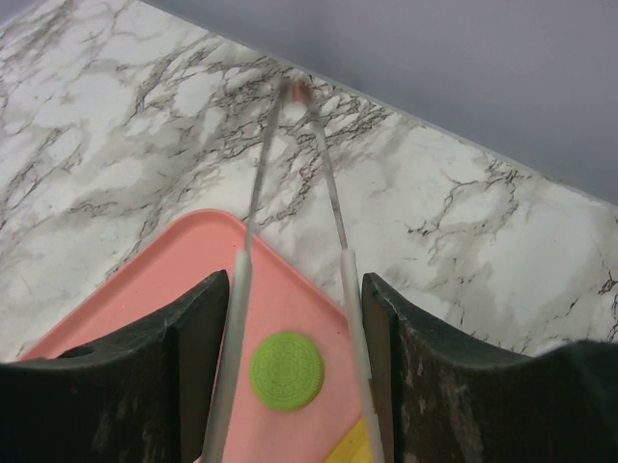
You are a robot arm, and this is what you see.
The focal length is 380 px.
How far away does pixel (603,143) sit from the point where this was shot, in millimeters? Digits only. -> 267
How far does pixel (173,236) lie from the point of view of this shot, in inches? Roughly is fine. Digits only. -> 11
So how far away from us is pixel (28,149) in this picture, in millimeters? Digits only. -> 339
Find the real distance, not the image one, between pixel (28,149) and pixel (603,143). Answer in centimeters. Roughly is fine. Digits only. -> 47
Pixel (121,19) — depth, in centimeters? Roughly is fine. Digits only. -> 41
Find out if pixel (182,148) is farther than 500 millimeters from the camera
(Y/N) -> N
